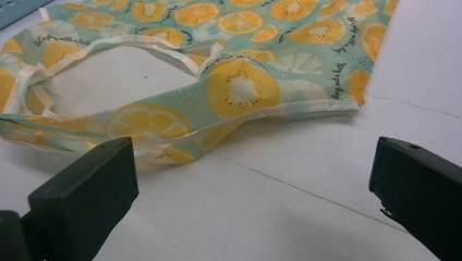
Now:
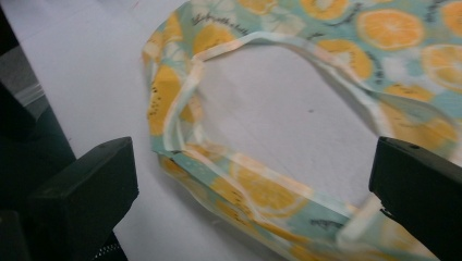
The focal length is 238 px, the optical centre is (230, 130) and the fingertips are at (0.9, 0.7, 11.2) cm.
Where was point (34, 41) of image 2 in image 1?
out of view
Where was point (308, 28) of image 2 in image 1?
[137, 27]
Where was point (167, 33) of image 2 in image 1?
[4, 49]
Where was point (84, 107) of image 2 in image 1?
out of view
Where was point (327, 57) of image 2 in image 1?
[149, 39]
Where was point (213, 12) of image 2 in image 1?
[54, 34]
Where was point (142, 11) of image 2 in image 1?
out of view
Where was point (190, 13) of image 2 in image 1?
[31, 37]
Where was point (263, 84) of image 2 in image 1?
[108, 73]
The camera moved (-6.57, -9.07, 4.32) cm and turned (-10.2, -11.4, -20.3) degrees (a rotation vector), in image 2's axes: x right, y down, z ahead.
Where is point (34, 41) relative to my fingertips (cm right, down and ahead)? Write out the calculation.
Match in image 1: out of view, so can't triangulate
Depth by eye ≈ 23.9 cm
Right of the camera ≈ -19.9 cm
Down from the camera ≈ -9.0 cm
Offset = (right, down, depth) - fingertips = (-19.9, -9.0, 23.9) - (0.9, 0.7, 11.2) = (-20.8, -9.7, 12.7) cm
Between the fingers? no
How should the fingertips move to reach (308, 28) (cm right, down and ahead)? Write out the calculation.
Match in image 1: (137, 27)
Lens distortion: small
Without the rotation = (137, 27) rotated by (10.2, 11.4, 20.3) degrees = (231, -42)
Disparity in x = 231 - 308 = -77 px
Pixels from centre = 231 - 230 = 1 px
Depth = (focal length × move right - pixels from centre × move ahead) / disparity = (238 × (-6.57) - 1 × 4.32) / (-77) = (-1563.66 - 4.32) / (-77) = -1567.98 / (-77) = 20.4 cm
Right of the camera = (x - centre x) × depth / focal length = (308 - 230) × 20.4 / 238 = 6.7 cm
Down from the camera = (y - centre y) × depth / focal length = (28 - 130) × 20.4 / 238 = -8.7 cm
Offset = (right, down, depth) - fingertips = (6.7, -8.7, 20.4) - (0.9, 0.7, 11.2) = (5.8, -9.4, 9.2) cm
Between the fingers? no
